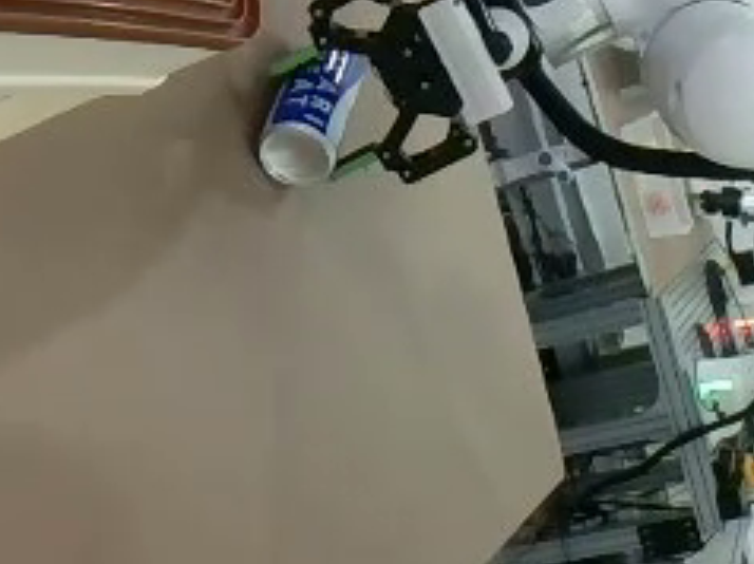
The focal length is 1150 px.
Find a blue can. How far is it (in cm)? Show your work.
Position in the image: (315, 99)
Endpoints: (288, 181), (332, 52)
Span in pixels = sqrt((332 - 288)^2 + (181 - 52)^2) = 136 px
True span: about 9.4 cm
Depth = focal length * true span / span in pixels = 1150 * 9.4 / 136 = 79.5 cm
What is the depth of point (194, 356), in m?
0.632
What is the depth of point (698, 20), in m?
0.708
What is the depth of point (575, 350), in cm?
335.4
